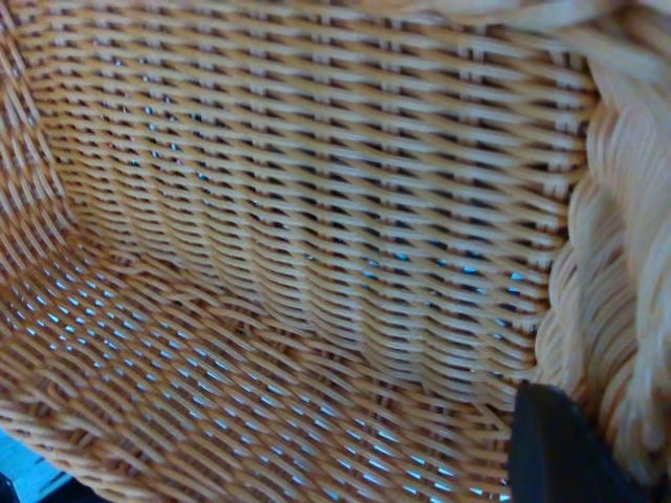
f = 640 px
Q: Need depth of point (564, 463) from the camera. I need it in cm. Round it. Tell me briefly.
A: 10 cm from the camera.
